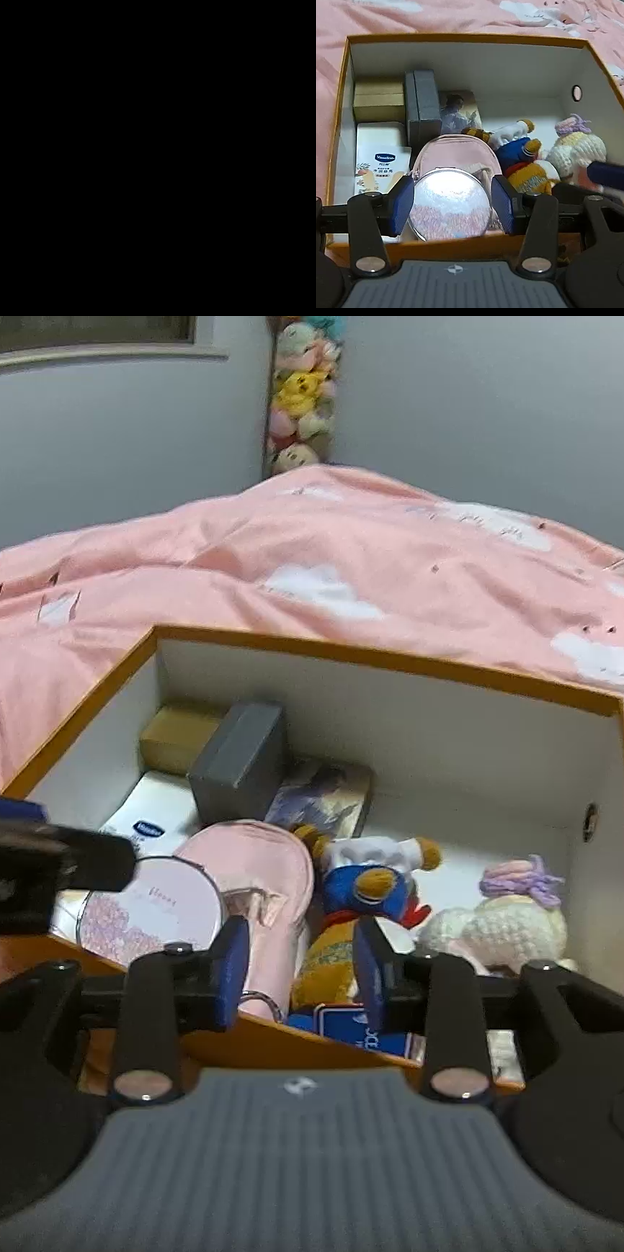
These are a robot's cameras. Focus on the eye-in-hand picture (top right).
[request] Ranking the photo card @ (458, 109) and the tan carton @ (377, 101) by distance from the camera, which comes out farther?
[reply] photo card
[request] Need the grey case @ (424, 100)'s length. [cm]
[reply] 8.3
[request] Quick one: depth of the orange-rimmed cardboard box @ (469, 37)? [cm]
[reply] 30.3
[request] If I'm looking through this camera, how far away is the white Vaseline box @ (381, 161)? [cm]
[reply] 28.2
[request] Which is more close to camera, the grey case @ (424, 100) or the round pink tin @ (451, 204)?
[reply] round pink tin
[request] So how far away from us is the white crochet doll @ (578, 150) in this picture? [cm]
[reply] 27.0
